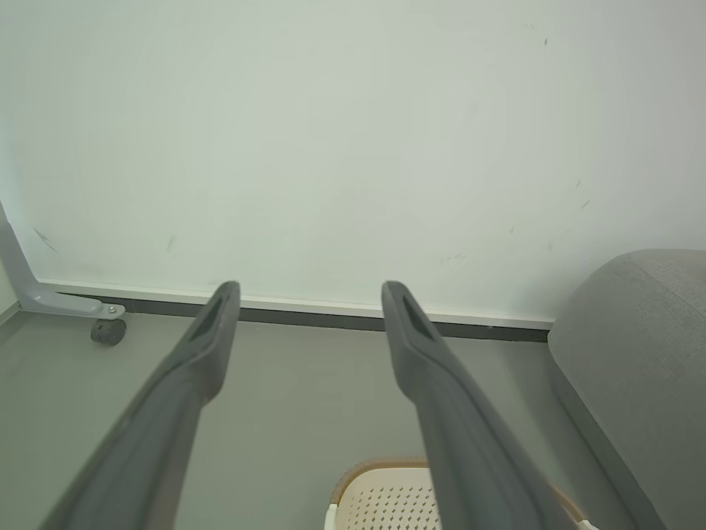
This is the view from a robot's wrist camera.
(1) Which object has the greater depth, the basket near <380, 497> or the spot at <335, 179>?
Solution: the spot at <335, 179>
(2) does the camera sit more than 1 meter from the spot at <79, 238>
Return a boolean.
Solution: false
